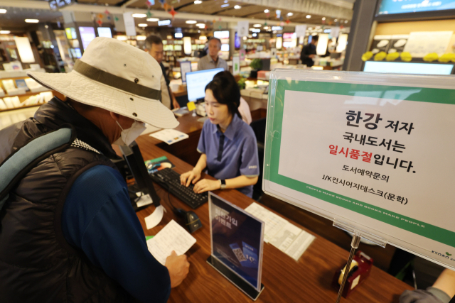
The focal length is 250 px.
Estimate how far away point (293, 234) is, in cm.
79.4
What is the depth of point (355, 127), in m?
0.424
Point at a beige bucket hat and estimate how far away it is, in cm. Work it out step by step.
Location: (115, 82)
Endpoints: (27, 72), (178, 122)
Size in pixels = sqrt((178 - 27)^2 + (122 - 72)^2) = 159 px
Physical size: about 36.9 cm
Distance from the camera = focal length * physical size / size in pixels = 250 * 36.9 / 159 = 58.0 cm
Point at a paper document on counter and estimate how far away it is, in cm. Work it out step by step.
Location: (281, 232)
Endpoints: (249, 206), (306, 250)
Size in pixels = sqrt((306 - 249)^2 + (250 - 206)^2) = 72 px
Physical size: about 22.5 cm
Distance from the camera = focal length * physical size / size in pixels = 250 * 22.5 / 72 = 78.1 cm
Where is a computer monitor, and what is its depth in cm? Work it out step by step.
Location: (139, 172)
Endpoints: (129, 145), (156, 206)
Size in pixels = sqrt((156 - 129)^2 + (206 - 145)^2) = 67 px
Physical size: about 23.1 cm
Distance from the camera = focal length * physical size / size in pixels = 250 * 23.1 / 67 = 86.2 cm
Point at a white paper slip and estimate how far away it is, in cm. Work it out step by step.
Location: (170, 242)
Endpoints: (148, 250), (189, 233)
Size in pixels = sqrt((189 - 148)^2 + (250 - 233)^2) = 44 px
Physical size: about 13.6 cm
Distance from the camera = focal length * physical size / size in pixels = 250 * 13.6 / 44 = 77.3 cm
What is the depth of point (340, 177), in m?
0.454
